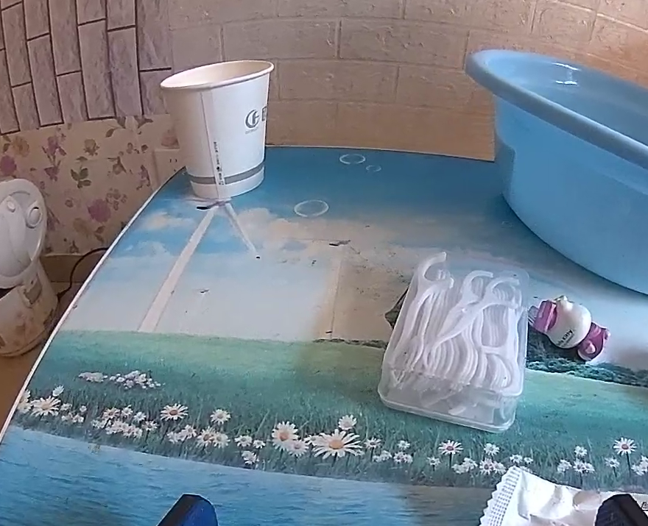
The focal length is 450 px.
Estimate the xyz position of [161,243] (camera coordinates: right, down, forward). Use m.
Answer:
(-0.101, -0.015, 0.270)

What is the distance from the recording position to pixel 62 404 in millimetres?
176

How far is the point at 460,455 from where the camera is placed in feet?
0.486

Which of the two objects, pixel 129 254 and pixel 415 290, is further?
pixel 129 254

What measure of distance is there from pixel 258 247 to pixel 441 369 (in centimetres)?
13.8

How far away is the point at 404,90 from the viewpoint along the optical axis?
724mm

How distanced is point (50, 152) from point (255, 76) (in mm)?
893

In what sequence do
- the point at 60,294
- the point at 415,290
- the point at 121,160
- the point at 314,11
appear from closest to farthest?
the point at 415,290 → the point at 314,11 → the point at 121,160 → the point at 60,294

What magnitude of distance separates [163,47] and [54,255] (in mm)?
661

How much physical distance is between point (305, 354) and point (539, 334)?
11.0 cm

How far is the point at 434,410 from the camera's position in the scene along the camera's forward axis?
0.515 feet

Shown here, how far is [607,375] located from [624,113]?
273mm

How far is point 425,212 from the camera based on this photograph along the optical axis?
11.21 inches

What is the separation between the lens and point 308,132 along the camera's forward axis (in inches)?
31.76

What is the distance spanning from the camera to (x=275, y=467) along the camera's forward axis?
14.9cm

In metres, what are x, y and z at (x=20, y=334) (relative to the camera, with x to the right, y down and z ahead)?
(-0.735, 0.117, 0.905)

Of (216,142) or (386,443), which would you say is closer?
(386,443)

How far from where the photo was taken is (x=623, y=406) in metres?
0.159

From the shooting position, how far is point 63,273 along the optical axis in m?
1.104

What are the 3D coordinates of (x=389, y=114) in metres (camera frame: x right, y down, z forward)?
(0.103, -0.263, 0.758)

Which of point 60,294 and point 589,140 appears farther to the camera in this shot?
point 60,294

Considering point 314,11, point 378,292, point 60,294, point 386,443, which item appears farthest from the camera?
point 60,294

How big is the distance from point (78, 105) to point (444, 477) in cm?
99.2
